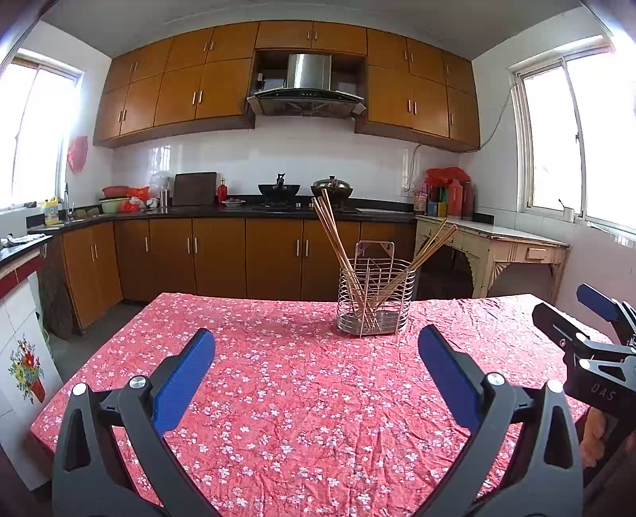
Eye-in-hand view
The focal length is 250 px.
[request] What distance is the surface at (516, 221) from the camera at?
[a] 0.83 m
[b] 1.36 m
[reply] [b] 1.36 m
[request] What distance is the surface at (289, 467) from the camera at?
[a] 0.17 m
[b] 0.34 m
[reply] [a] 0.17 m
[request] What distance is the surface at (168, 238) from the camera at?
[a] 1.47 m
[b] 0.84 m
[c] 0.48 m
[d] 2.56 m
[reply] [a] 1.47 m
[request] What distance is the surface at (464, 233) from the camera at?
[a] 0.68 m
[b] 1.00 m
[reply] [b] 1.00 m
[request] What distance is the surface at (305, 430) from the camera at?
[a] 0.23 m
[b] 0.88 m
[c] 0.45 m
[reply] [a] 0.23 m
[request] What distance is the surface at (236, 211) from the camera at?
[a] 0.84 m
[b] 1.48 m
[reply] [b] 1.48 m
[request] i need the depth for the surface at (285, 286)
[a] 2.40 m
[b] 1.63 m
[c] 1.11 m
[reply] [b] 1.63 m
